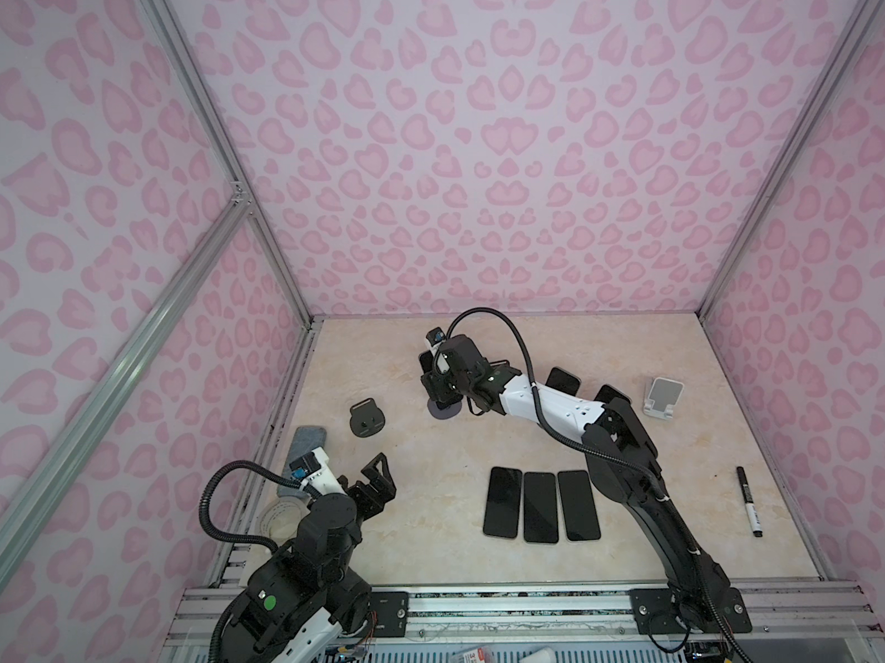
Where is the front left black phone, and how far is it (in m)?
(540, 487), 0.890 m
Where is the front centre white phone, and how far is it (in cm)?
(581, 519), 84.8 cm
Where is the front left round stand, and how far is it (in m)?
(366, 420), 0.961 m
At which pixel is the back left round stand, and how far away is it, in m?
(450, 411), 1.007 m
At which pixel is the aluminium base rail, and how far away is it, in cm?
(470, 612), 76.3 cm
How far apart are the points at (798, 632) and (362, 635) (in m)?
0.768
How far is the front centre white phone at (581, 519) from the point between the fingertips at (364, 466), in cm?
44.7
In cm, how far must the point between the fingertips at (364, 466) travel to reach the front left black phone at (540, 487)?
37.6
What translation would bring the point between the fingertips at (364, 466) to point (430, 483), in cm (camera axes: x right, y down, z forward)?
9.7, 8.4, 17.0
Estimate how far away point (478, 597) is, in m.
0.775
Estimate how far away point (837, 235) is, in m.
0.816
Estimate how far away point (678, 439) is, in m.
0.977
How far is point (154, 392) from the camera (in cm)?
71.5
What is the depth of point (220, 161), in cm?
86.7
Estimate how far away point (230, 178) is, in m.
0.893
